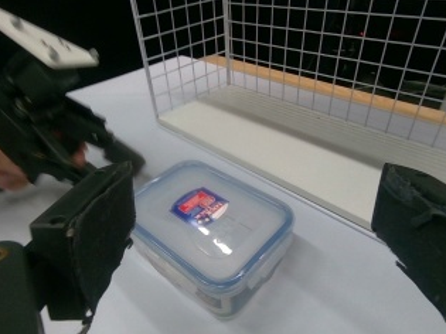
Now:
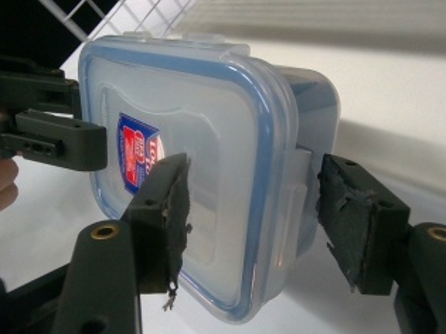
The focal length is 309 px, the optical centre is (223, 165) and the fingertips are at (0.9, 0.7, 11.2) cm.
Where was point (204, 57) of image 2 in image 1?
[288, 97]
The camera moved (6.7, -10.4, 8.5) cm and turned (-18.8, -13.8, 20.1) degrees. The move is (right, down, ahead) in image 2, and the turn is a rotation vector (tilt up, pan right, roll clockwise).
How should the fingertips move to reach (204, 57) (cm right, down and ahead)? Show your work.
In image 1: (288, 97)
Lens distortion: small
With the camera's turn undone = (288, 97) rotated by (18.8, 13.8, -20.1) degrees = (332, -71)
Disparity in x = 332 - 204 = 128 px
Pixels from centre = 332 - 223 = 109 px
Depth = (focal length · move right - pixels from centre · move ahead) / disparity = (309 · 6.7 - 109 · 8.5) / 128 = (2070.3 - 926.5) / 128 = 1143.8 / 128 = 8.9 cm
Right of the camera = (x - centre x) · depth / focal length = (204 - 223) · 8.9 / 309 = -0.5 cm
Down from the camera = (y - centre y) · depth / focal length = (57 - 165) · 8.9 / 309 = -3.1 cm
Offset = (right, down, depth) - fingertips = (-0.5, -3.1, 8.9) - (0.9, 0.7, 11.2) = (-1.4, -3.8, -2.3) cm
Between the fingers? no
